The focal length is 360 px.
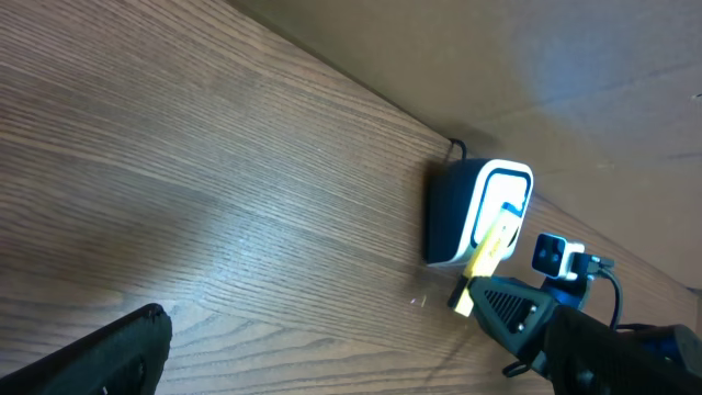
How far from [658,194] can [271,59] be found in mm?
497

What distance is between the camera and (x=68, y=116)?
255 mm

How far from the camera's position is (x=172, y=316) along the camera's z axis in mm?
280

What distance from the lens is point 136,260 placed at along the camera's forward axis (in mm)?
270

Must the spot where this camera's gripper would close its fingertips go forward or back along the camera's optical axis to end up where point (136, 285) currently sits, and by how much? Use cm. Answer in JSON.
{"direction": "forward", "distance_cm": 17.3}

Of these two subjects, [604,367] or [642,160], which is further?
[642,160]

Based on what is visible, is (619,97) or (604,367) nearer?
(604,367)

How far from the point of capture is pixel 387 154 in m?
0.402

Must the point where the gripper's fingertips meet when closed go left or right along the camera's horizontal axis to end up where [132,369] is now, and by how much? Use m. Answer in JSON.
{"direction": "left", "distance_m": 0.050}

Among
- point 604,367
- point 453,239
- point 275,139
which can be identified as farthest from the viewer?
point 453,239

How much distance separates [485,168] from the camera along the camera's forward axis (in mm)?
351

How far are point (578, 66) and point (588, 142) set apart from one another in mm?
126

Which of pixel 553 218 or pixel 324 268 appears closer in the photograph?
pixel 324 268

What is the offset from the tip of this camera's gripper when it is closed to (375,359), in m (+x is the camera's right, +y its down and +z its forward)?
(0.025, 0.136, 0.279)

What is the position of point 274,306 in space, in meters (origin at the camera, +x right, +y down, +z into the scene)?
(-0.071, 0.098, 0.323)

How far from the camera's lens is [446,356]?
426 mm

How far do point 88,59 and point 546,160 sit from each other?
1.569ft

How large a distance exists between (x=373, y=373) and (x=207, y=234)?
222mm

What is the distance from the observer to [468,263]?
35.1 centimetres

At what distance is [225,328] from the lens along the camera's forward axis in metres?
0.300

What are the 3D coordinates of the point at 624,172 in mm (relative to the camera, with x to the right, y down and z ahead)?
(324, -31, 420)

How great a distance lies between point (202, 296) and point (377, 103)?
26.4cm

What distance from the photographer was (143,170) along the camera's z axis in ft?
0.907

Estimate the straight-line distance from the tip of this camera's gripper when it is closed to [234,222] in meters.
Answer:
0.238

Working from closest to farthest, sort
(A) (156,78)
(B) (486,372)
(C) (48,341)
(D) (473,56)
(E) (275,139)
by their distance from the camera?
(C) (48,341) → (A) (156,78) → (D) (473,56) → (E) (275,139) → (B) (486,372)

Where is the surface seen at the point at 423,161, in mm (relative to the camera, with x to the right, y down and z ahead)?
(86, -44, 429)

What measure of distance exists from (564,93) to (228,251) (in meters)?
0.331
